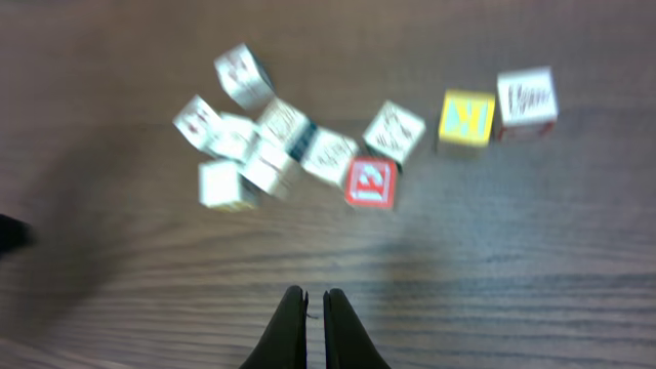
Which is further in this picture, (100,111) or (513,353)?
(100,111)

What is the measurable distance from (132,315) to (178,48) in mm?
253

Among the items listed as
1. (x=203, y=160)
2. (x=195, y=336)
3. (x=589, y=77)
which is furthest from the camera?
(x=203, y=160)

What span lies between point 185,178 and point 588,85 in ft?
1.028

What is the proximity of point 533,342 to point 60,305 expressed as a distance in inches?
14.85

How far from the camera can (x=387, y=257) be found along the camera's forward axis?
0.229 m

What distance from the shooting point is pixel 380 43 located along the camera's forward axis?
270 mm

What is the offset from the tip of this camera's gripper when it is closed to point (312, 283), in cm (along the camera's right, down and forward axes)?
(-0.9, 3.7, 14.4)

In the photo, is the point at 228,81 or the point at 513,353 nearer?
the point at 513,353

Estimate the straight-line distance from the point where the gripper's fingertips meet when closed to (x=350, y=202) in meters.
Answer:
0.122

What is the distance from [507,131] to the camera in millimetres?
210

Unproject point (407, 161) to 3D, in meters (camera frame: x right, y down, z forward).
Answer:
(0.060, -0.016, 0.240)

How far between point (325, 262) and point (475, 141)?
0.422 feet

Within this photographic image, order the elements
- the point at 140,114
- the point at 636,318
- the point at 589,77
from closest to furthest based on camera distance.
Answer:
the point at 636,318 → the point at 589,77 → the point at 140,114

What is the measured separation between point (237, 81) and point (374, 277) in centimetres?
18.1

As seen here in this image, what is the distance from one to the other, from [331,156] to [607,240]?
0.174 meters

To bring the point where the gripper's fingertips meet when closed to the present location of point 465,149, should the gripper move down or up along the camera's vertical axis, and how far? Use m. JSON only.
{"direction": "up", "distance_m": 0.057}

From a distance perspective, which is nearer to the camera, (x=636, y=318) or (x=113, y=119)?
(x=636, y=318)

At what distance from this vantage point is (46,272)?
313 millimetres

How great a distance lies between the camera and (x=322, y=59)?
28.2 cm

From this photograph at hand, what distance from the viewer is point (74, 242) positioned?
0.311 meters

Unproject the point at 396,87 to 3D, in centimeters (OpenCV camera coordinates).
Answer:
(5.5, -7.4, 25.7)

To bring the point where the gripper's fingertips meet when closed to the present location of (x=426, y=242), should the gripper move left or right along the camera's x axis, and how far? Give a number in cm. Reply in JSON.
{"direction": "right", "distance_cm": 6.9}

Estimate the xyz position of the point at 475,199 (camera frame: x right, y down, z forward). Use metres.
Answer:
(0.100, 0.011, 0.222)

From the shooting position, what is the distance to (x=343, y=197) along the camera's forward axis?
0.247 m

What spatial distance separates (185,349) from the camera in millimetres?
255

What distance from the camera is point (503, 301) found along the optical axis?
20.3 centimetres
